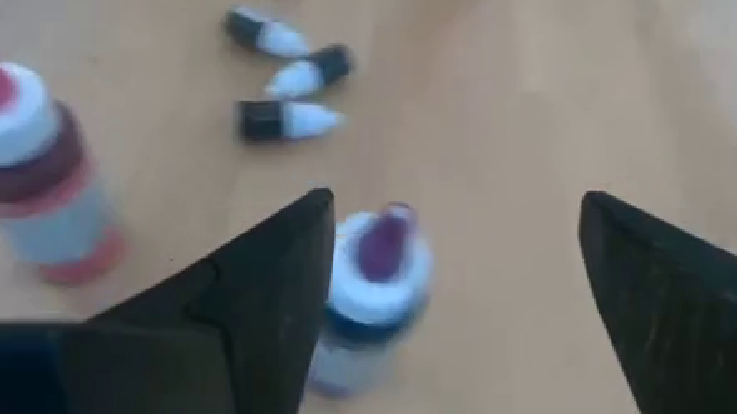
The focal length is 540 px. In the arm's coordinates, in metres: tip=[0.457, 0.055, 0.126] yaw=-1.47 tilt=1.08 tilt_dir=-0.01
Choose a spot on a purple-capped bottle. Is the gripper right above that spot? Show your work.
Purple-capped bottle: at (368, 271)
Going straight down, the gripper lands at: (406, 331)
Error right in the picture: about -0.013 m
Error up in the picture: about 0.010 m
Picture right, in the arm's axes = (cos(yaw), sin(yaw)) = (cos(-1.47), sin(-1.47)) = (0.101, -0.995)
Picture up, in the arm's axes = (-sin(yaw), cos(yaw)) = (0.995, 0.101)
Move = error right * picture right + error up * picture up = -0.013 * (0.101, -0.995) + 0.010 * (0.995, 0.101) = (0.009, 0.014) m
Target = tip + move = (0.457, 0.055) + (0.009, 0.014) = (0.466, 0.069) m
Length of the move = sqrt(0.009^2 + 0.014^2) = 0.017 m
Lined up (within 0.02 m)? 0.017 < 0.02, so yes
